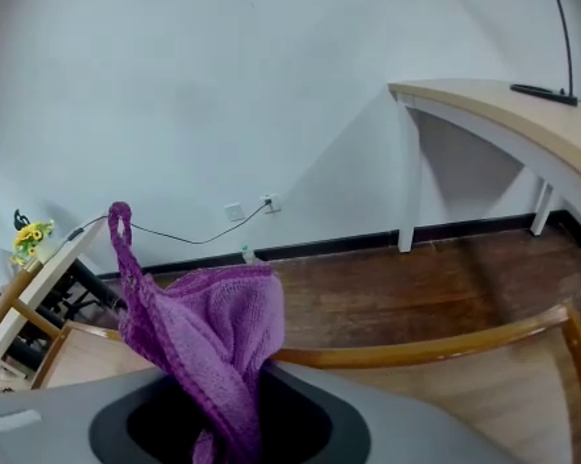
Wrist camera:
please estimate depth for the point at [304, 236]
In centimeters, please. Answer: Roughly 102.6 cm from the viewpoint.
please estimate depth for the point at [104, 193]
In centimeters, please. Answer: Roughly 88.9 cm from the viewpoint.
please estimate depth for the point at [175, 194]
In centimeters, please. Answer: Roughly 90.3 cm from the viewpoint.
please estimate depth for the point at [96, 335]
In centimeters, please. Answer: Roughly 16.4 cm from the viewpoint.
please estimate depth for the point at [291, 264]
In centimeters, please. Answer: Roughly 107.6 cm from the viewpoint.
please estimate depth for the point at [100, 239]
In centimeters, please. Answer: Roughly 115.3 cm from the viewpoint.
